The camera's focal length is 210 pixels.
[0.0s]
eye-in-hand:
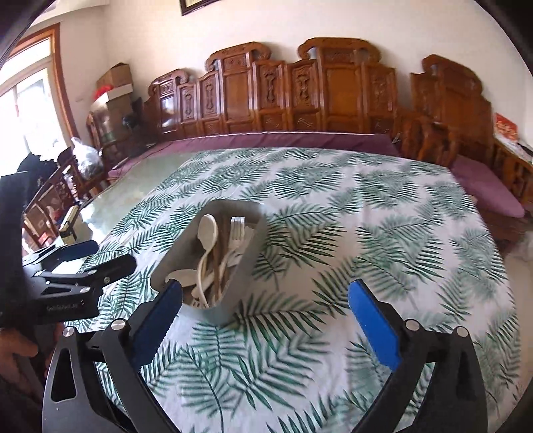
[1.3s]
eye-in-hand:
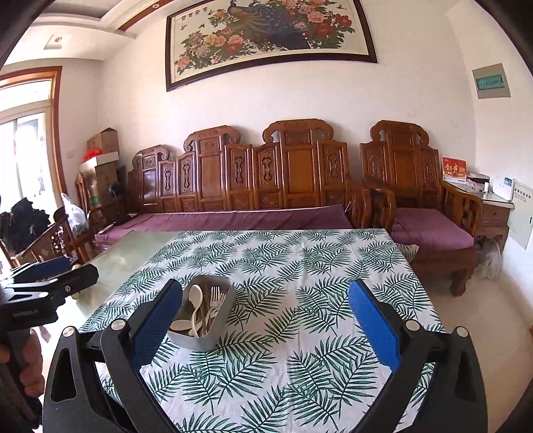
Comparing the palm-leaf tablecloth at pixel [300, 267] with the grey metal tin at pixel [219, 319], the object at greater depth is the palm-leaf tablecloth.
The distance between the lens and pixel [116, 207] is 65.1 inches.
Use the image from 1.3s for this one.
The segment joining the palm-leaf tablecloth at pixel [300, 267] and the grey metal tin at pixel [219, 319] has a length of 12.3 inches.
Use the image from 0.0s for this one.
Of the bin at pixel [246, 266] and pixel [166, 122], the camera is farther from pixel [166, 122].
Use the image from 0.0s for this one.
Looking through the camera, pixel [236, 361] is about 8.1 inches away.
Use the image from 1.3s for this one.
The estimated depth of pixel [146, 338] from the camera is 2.8 inches.
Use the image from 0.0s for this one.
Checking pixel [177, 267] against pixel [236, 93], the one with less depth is pixel [177, 267].
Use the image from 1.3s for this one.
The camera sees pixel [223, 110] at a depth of 56.9 inches.
